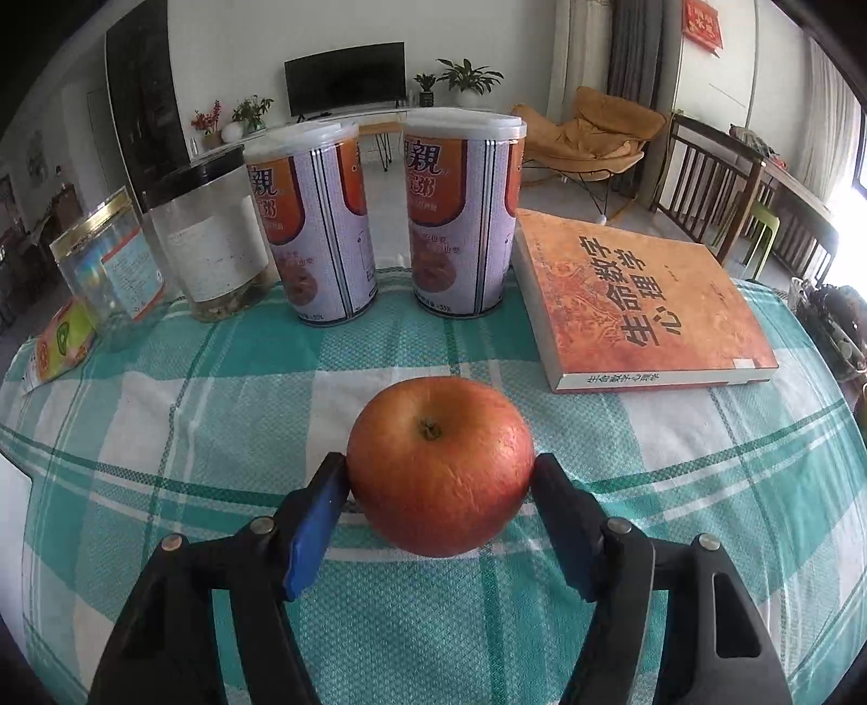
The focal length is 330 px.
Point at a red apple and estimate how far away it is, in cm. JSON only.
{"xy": [440, 451], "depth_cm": 9.2}
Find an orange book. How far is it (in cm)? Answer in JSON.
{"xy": [624, 309], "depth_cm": 17.4}
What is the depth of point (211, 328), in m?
0.204
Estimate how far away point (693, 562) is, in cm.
5.5
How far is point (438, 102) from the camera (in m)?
1.781
